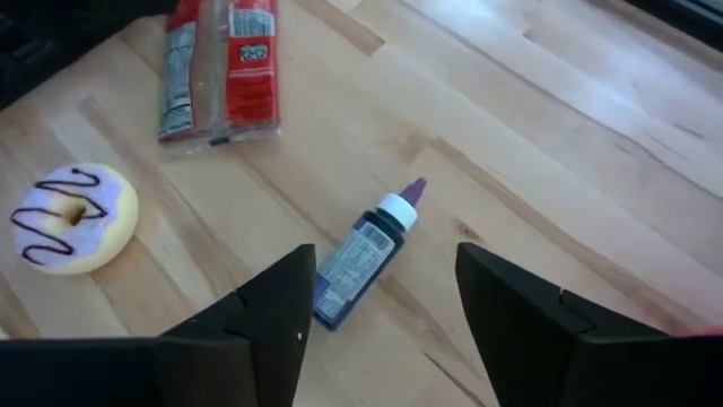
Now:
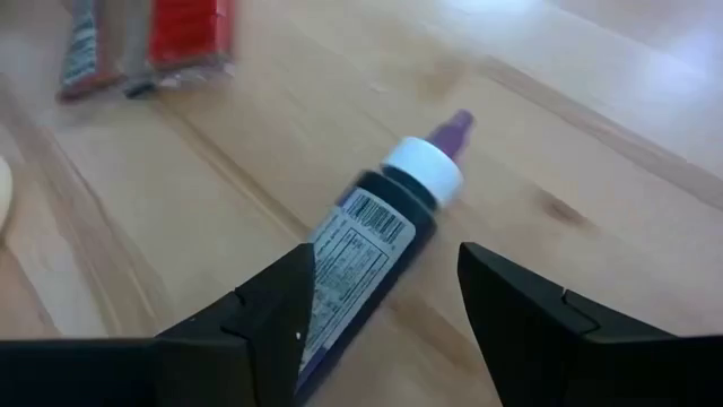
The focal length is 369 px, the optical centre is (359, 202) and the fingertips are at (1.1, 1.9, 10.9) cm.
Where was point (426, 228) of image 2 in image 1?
[399, 243]
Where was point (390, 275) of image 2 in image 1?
[381, 266]
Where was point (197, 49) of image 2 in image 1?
[259, 118]
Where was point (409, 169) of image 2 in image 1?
[391, 211]
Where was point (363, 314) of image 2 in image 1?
[366, 286]
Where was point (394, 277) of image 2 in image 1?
[382, 267]
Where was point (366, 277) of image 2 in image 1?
[370, 267]
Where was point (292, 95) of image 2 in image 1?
[319, 152]
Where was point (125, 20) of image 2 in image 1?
[210, 94]
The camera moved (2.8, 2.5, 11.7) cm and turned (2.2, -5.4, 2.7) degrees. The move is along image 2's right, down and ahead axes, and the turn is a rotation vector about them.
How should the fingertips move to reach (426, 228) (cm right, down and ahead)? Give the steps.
Same point in image 1: (399, 243)
Lens distortion: small
Corrected for the turn = (399, 243) rotated by (-2.2, 5.4, -2.7) degrees = (437, 255)
Parallax in y = 255 − 228 = 27 px
Pixels from centre = 255 − 202 = 53 px
Depth = (focal length × move down − pixels from centre × move ahead) / parallax = (369 × 2.5 − 53 × 11.7) / 27 = (922.5 − 620.1) / 27 = 302.4 / 27 = 11.2 cm
Right of the camera = (x − centre x) × depth / focal length = (426 − 359) × 11.2 / 369 = 2.0 cm
Down from the camera = (y − centre y) × depth / focal length = (228 − 202) × 11.2 / 369 = 0.8 cm
From the fingertips = (right, down, depth) − fingertips = (2.0, 0.8, 11.2) − (1.1, 1.9, 10.9) = (0.9, -1.1, 0.3) cm
Would closing now pinch that exact spot? maybe
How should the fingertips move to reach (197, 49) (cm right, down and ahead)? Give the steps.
Same point in image 1: (259, 118)
Lens distortion: small
Corrected for the turn = (259, 118) rotated by (-2.2, 5.4, -2.7) degrees = (293, 138)
Parallax in x = 293 − 197 = 96 px
Pixels from centre = 293 − 359 = -66 px
Depth = (focal length × move right − pixels from centre × move ahead) / parallax = (369 × 2.8 − (-66) × 11.7) / 96 = (1033.2 − (-772.2)) / 96 = 1805.4 / 96 = 18.8 cm
Right of the camera = (x − centre x) × depth / focal length = (197 − 359) × 18.8 / 369 = -8.3 cm
Down from the camera = (y − centre y) × depth / focal length = (49 − 202) × 18.8 / 369 = -7.8 cm
From the fingertips = (right, down, depth) − fingertips = (-8.3, -7.8, 18.8) − (1.1, 1.9, 10.9) = (-9.4, -9.7, 7.9) cm
Would closing now pinch that exact spot? no
